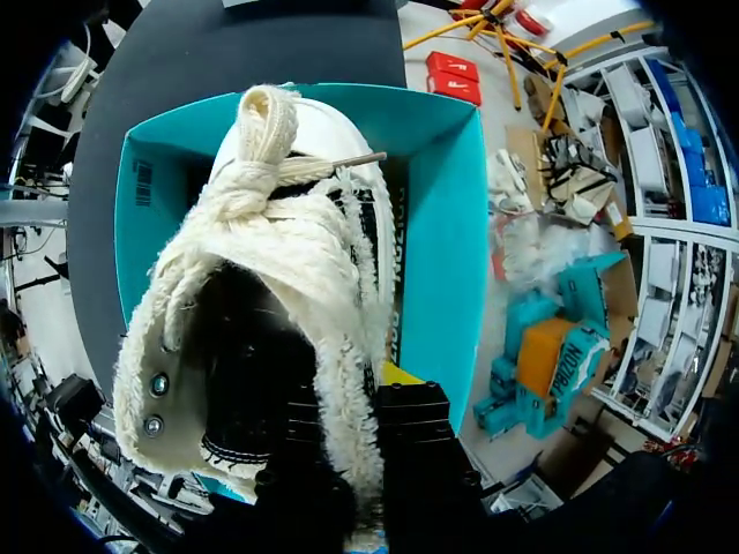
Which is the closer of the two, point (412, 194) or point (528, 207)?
point (412, 194)

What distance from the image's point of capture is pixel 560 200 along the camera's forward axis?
101.7 cm

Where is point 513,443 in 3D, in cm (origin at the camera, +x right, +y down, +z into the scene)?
(116.9, 138.5, 135.4)

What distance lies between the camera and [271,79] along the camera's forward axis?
241mm

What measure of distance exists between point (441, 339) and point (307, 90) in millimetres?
229

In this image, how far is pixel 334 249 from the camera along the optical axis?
68 mm

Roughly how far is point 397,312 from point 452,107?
22.9cm

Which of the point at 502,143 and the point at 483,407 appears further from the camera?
the point at 483,407

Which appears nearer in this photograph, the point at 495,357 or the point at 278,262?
the point at 278,262

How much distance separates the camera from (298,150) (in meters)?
0.093

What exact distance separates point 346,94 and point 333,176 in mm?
94

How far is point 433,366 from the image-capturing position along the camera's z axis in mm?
222

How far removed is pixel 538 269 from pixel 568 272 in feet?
0.609

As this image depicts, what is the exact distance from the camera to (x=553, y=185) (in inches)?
39.35

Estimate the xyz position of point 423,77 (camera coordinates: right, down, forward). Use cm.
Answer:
(29.2, -105.8, 98.3)

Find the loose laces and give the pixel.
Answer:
[260, 161]

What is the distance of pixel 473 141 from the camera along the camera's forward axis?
0.511 ft

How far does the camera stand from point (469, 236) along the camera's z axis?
175 millimetres
